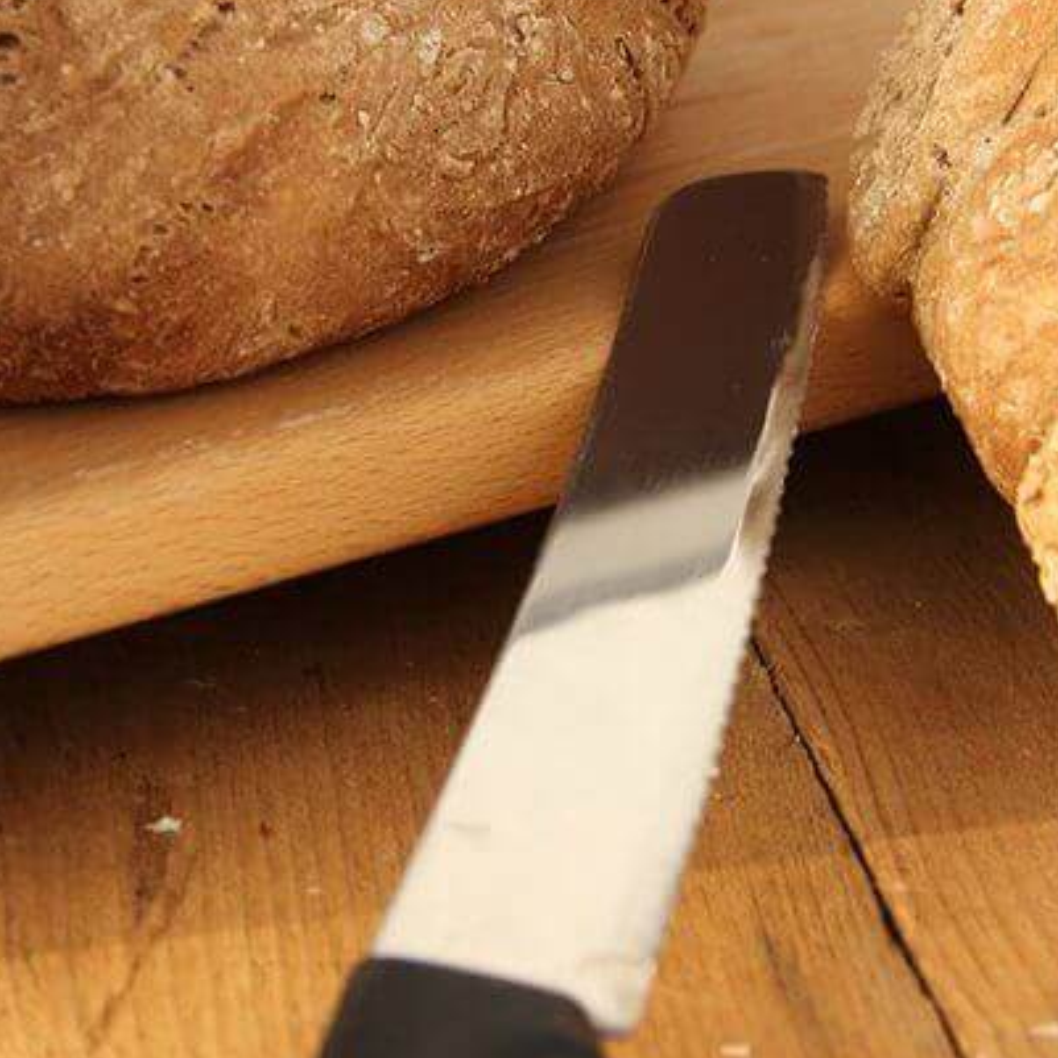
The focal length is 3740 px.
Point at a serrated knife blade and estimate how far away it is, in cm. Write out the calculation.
Pixel: (629, 621)
Endpoints: (515, 977), (774, 175)
Span in the image = sqrt((774 - 515)^2 + (977 - 175)^2) = 843 px
Actual span: about 12.0 cm
Depth = focal length * actual span / span in the image = 3740 * 12.0 / 843 = 53.2 cm
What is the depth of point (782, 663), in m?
0.619
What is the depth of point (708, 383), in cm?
59.2
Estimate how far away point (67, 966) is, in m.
0.550
